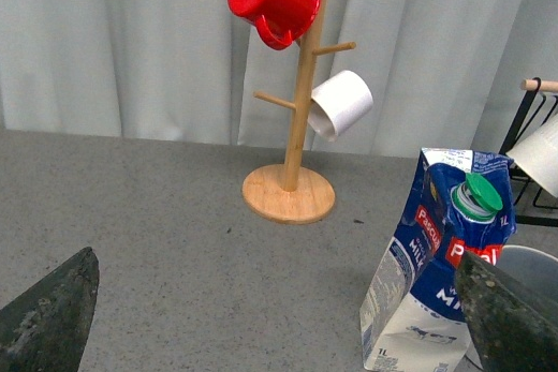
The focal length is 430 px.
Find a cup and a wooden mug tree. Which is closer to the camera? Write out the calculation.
Cup: pixel (342, 99), depth ≈ 51.5 cm
Wooden mug tree: pixel (288, 194), depth ≈ 58.8 cm
Comparison: 51.5 < 58.8
Closer to the camera: cup
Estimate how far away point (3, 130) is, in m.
0.721
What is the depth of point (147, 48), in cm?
64.5
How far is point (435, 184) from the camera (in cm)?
29.7
